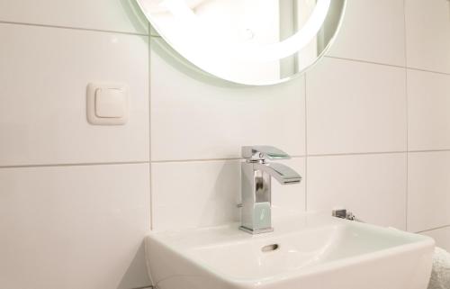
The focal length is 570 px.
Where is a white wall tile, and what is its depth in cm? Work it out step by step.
Pixel: (220, 116)
Edges: (151, 111), (302, 121)
Size in the image = sqrt((302 - 151)**2 + (121 - 111)**2) = 151 px
Real size ~ 31.1 cm
Distance = focal length * real size / size in the image = 570 * 31.1 / 151 = 117.4 cm
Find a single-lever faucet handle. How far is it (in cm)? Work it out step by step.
Pixel: (263, 153)
Edges: (242, 151), (290, 157)
Size in the image = sqrt((290 - 242)**2 + (157 - 151)**2) = 48 px
Real size ~ 9.4 cm
Distance = focal length * real size / size in the image = 570 * 9.4 / 48 = 111.6 cm
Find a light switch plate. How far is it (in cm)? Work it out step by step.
Pixel: (107, 103)
Edges: (100, 83), (115, 124)
Size in the image = sqrt((115 - 100)**2 + (124 - 83)**2) = 44 px
Real size ~ 8.1 cm
Distance = focal length * real size / size in the image = 570 * 8.1 / 44 = 104.9 cm
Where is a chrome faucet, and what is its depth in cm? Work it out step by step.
Pixel: (261, 185)
Edges: (252, 233), (269, 146)
Size in the image = sqrt((269 - 252)**2 + (233 - 146)**2) = 89 px
Real size ~ 17.6 cm
Distance = focal length * real size / size in the image = 570 * 17.6 / 89 = 112.7 cm
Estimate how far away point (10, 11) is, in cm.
99.1
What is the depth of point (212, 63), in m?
1.16
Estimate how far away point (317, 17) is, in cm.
130.6
